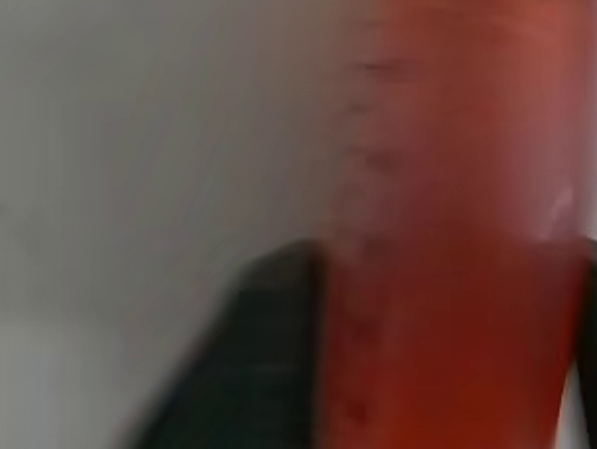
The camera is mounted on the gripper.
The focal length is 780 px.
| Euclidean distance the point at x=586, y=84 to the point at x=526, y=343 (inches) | 1.1 |
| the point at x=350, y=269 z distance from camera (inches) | 3.4 |
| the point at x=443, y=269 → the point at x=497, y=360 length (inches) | 0.5 |
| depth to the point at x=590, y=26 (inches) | 3.1 |
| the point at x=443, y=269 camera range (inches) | 3.2 |
